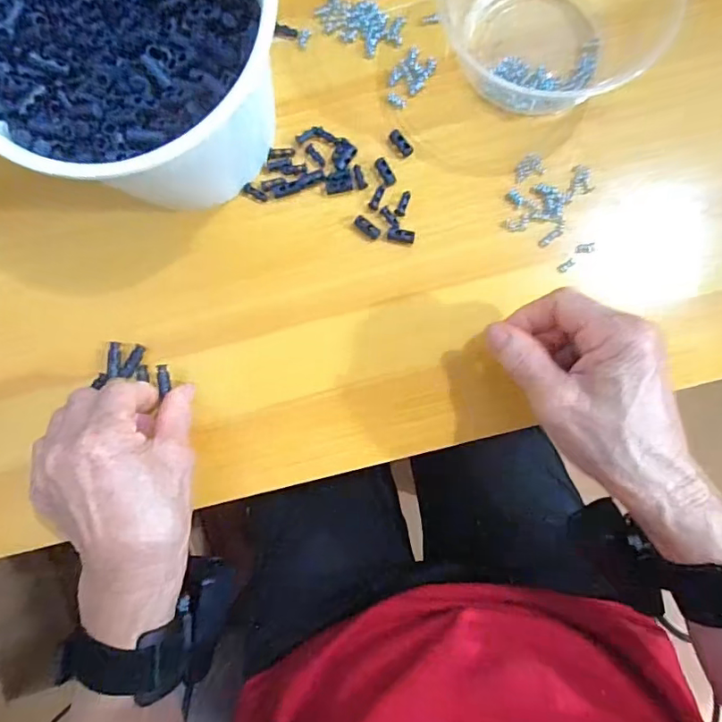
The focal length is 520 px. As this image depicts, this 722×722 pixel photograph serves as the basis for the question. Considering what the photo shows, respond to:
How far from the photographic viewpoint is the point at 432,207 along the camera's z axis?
34.4cm

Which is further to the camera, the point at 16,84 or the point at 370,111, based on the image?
the point at 370,111

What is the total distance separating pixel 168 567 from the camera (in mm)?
276

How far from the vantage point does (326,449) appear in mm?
339

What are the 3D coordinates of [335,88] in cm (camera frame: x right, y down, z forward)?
(-1.8, -18.8, 35.7)

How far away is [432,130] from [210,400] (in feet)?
0.772

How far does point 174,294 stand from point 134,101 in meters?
0.124

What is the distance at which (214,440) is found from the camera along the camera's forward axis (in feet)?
1.097

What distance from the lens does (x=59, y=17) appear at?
0.272 metres

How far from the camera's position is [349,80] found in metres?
0.357

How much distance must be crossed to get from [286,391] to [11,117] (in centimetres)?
21.0

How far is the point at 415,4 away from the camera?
35.2cm

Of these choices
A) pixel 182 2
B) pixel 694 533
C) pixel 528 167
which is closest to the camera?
pixel 694 533

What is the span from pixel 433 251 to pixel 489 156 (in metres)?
0.077

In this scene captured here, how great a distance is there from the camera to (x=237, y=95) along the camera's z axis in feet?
0.783

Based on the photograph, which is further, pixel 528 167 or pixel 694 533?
pixel 528 167

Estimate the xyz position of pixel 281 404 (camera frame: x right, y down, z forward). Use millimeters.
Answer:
(-53, 29, 345)

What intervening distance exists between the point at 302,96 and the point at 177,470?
0.857 feet

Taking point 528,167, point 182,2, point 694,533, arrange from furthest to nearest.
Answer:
point 528,167
point 182,2
point 694,533

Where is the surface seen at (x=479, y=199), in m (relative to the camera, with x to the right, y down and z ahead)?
(0.079, -0.107, 0.344)

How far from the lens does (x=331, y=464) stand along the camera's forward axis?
0.337 m

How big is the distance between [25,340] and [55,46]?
0.622ft

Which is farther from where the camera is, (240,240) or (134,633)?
(240,240)
